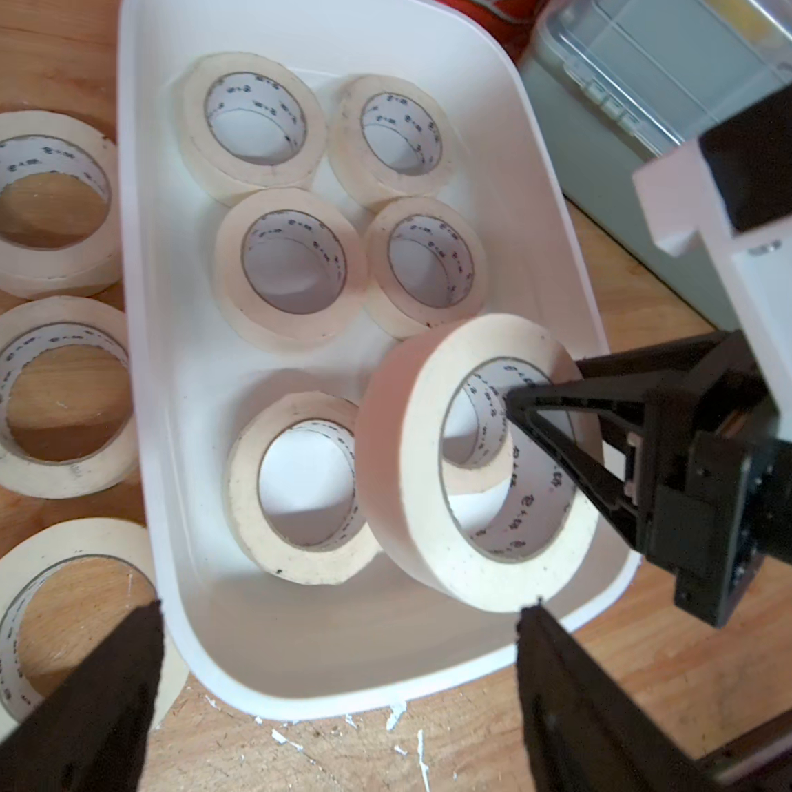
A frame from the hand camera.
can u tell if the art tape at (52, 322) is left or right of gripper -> left
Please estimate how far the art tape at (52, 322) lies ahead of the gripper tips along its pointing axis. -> 20.0 centimeters
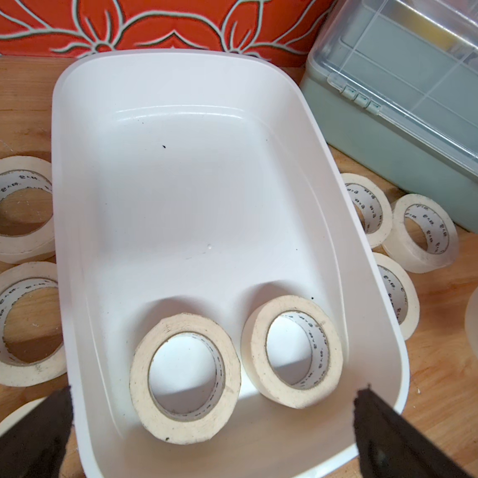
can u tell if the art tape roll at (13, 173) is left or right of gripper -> left
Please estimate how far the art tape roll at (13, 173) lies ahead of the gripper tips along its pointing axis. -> 26.9 centimeters
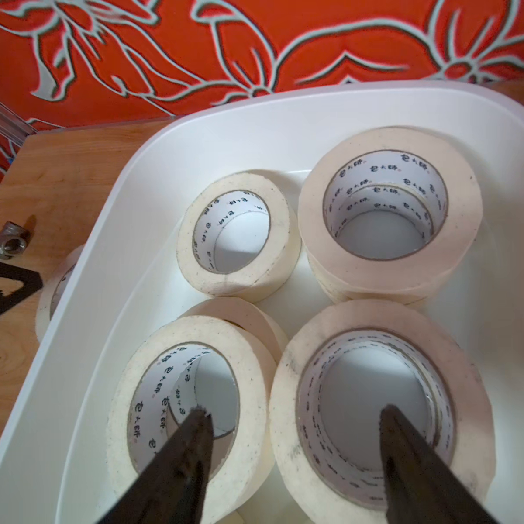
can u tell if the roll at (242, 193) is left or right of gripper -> left
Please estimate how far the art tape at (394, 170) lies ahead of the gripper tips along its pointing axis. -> 17.2 centimeters
